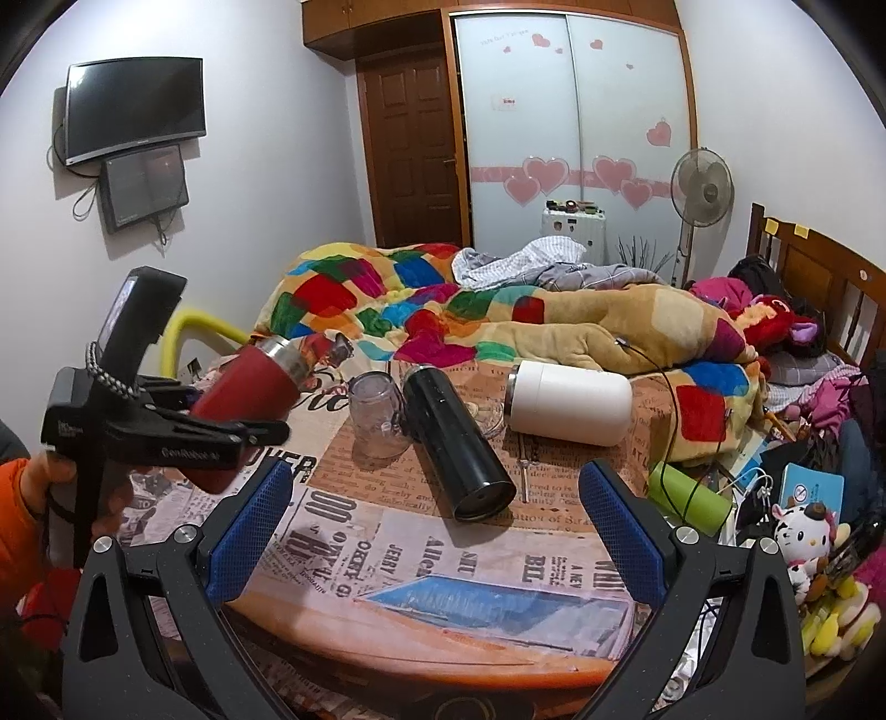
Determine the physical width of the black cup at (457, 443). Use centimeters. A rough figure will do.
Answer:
Approx. 6 cm
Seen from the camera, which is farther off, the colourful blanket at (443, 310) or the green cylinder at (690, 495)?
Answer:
The colourful blanket
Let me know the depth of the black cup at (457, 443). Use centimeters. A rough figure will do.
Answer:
Approx. 33 cm
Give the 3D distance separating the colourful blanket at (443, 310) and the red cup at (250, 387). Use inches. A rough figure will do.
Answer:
Approx. 28 in
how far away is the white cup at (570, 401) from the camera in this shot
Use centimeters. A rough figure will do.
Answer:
Approx. 34 cm
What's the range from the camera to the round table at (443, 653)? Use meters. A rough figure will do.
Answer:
Approx. 0.21 m
